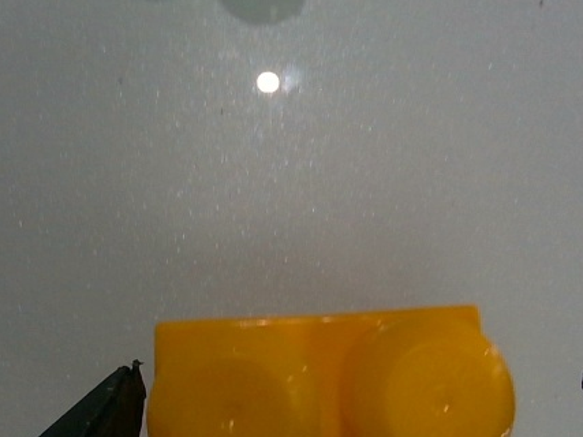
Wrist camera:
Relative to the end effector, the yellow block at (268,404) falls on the left.
